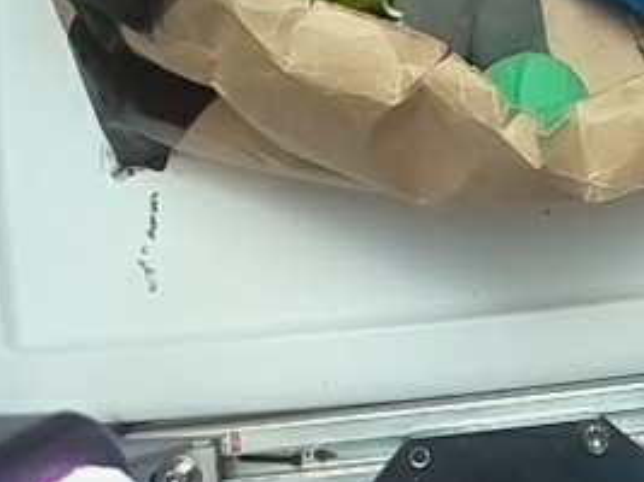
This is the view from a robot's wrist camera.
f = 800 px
The paper bin at (x=288, y=61) is at a depth of 18.8 cm.
The z-distance from the camera to the point at (x=189, y=468) is 31.5 cm.
The point at (x=628, y=112) sits 18.7 cm from the camera.
In this image, the depth of the point at (x=334, y=56) is roughly 18.6 cm.
The picture puts the point at (x=305, y=22) at a depth of 18.7 cm.
The estimated distance from the paper bin at (x=288, y=61) to the point at (x=334, y=56) is 1.1 cm.
